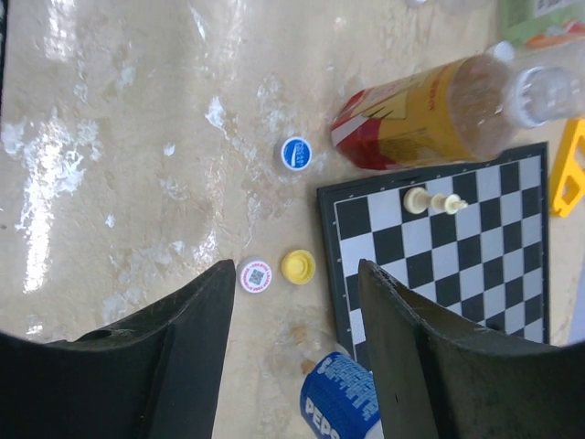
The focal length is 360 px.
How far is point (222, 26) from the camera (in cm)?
28.6
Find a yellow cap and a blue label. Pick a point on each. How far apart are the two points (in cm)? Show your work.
Yellow cap: at (297, 267), depth ≈ 33.3 cm
Blue label: at (297, 151), depth ≈ 30.9 cm
Gap across the image ≈ 10.2 cm
Depth gap = 33.3 − 30.9 = 2.4 cm
Straight-line distance = √(gap across the image² + depth gap²) = √(10.2² + 2.4²) = 10.5 cm
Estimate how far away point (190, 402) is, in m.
0.090
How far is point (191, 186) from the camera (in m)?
0.292
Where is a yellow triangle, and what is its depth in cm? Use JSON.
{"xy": [568, 176], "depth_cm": 47.0}
